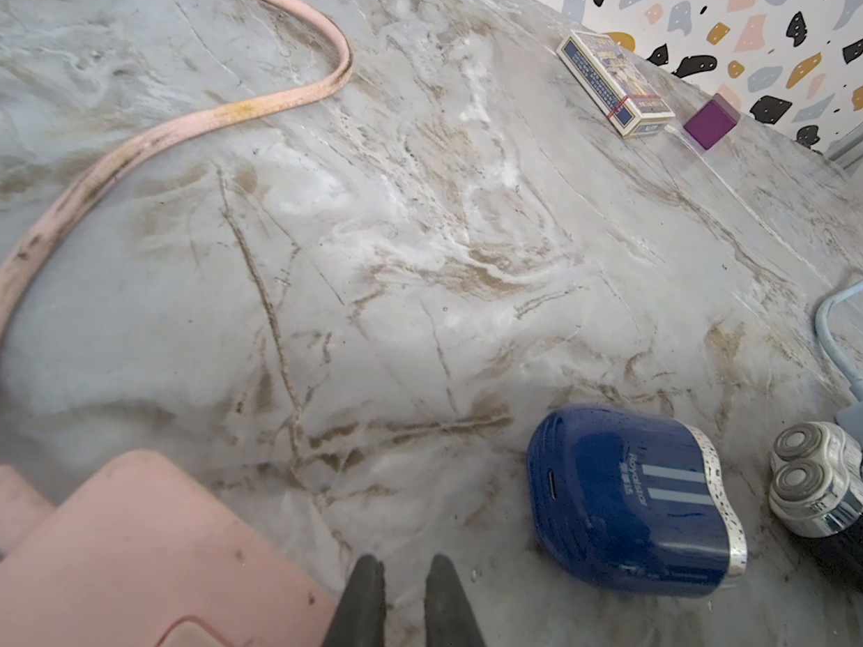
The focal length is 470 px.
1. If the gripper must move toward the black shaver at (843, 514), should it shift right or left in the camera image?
Right.
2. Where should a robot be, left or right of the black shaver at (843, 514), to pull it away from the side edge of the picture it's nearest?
Left.
